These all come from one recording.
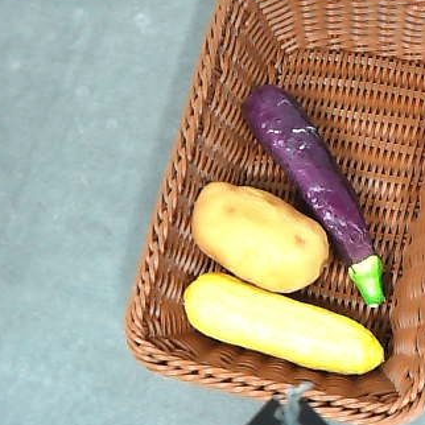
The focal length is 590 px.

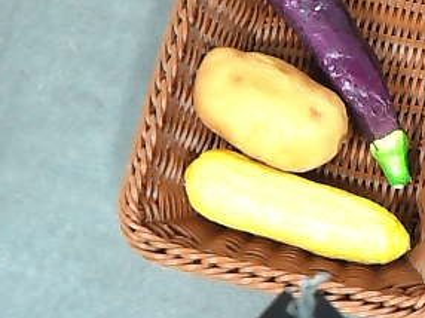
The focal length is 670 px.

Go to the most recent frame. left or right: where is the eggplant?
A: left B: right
B: right
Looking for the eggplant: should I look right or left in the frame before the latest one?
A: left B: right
B: right
